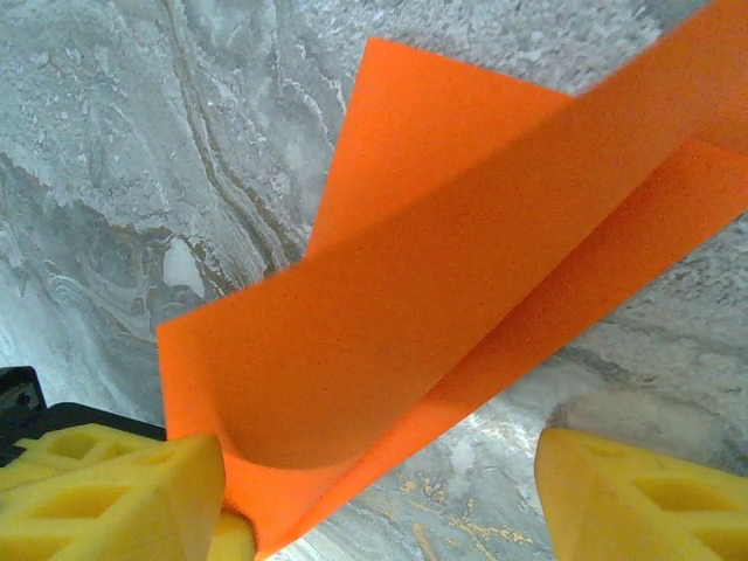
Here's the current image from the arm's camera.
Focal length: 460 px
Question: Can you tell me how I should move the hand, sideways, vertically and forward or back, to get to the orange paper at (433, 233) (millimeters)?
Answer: Right: 11 millimeters, up: 41 millimeters, forward: 19 millimeters.

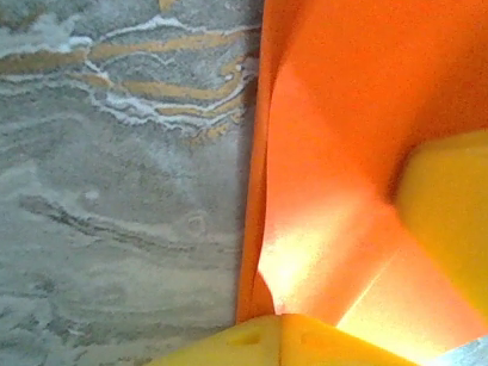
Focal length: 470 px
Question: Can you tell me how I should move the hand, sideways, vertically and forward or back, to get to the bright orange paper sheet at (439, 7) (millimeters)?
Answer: Right: 29 millimeters, up: 61 millimeters, forward: 20 millimeters.

